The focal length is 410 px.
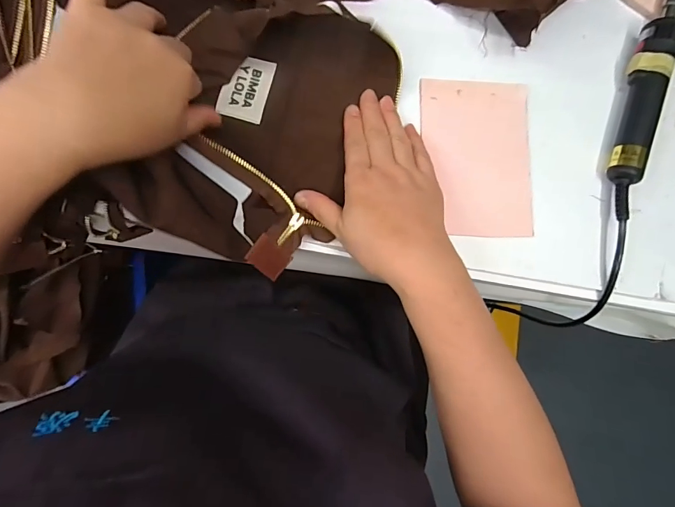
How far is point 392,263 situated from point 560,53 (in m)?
0.285

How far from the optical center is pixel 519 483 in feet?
0.952

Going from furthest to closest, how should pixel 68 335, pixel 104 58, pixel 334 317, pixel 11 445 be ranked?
pixel 68 335 > pixel 334 317 > pixel 104 58 > pixel 11 445

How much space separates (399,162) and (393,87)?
84mm

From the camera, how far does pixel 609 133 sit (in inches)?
15.06

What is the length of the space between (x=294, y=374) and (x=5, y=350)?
1.677 ft

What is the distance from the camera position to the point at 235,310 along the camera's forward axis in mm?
470

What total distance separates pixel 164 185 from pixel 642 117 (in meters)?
0.419

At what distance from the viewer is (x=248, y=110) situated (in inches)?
14.51

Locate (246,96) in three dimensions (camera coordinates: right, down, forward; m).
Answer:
(-0.081, -0.143, 0.370)

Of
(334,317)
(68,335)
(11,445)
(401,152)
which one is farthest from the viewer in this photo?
(68,335)

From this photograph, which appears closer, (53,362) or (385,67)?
(385,67)

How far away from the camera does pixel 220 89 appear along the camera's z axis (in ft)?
1.204

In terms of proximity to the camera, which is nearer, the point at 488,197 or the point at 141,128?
the point at 141,128

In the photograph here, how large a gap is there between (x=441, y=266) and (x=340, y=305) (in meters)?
0.257

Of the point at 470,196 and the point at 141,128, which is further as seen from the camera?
the point at 470,196

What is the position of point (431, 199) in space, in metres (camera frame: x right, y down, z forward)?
(0.076, -0.044, 0.325)

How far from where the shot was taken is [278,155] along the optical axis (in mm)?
366

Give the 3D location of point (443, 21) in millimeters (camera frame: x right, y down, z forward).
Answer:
(103, -226, 386)

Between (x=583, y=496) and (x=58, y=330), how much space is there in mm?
2653

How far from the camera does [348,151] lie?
1.132 ft

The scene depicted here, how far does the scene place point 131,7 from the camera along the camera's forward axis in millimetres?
283

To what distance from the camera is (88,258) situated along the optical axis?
2.028 feet
